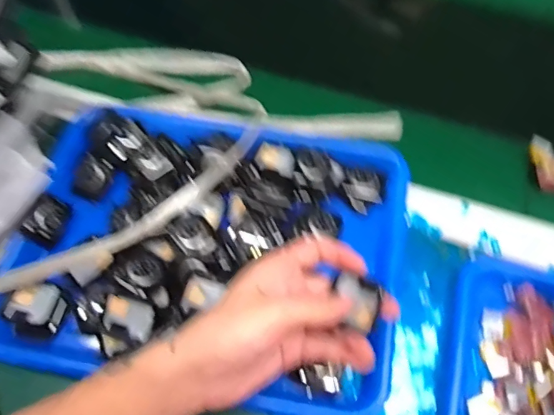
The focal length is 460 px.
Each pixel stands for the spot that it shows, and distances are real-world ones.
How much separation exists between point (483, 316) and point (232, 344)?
0.744 feet

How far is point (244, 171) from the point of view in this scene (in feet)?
1.430

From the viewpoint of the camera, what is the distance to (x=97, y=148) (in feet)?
1.469

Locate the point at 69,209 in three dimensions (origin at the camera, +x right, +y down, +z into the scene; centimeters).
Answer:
(-19.1, 0.2, 43.7)

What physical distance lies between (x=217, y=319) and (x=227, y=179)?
168mm

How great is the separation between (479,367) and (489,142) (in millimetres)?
249

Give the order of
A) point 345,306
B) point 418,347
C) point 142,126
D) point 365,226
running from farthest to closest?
point 142,126, point 365,226, point 418,347, point 345,306

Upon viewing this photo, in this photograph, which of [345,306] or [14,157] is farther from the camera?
[14,157]

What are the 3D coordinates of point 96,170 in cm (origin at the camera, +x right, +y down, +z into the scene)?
(-16.9, -3.5, 44.3)

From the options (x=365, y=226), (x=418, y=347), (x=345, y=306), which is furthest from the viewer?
(x=365, y=226)

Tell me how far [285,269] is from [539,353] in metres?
0.221

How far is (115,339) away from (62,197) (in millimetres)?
148

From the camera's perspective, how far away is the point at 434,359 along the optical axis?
37.4 cm

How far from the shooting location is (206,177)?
1.342 feet

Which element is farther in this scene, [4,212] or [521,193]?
[521,193]

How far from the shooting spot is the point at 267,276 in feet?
0.995

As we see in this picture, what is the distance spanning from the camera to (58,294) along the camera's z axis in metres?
0.391

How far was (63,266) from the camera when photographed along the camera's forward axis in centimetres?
38.4

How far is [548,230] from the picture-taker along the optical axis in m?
0.406

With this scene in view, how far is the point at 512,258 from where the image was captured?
1.352 feet

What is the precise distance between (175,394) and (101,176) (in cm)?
23.9

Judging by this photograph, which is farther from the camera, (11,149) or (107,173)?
(107,173)

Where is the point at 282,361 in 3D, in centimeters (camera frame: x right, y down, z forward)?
(0.4, 10.6, 31.7)
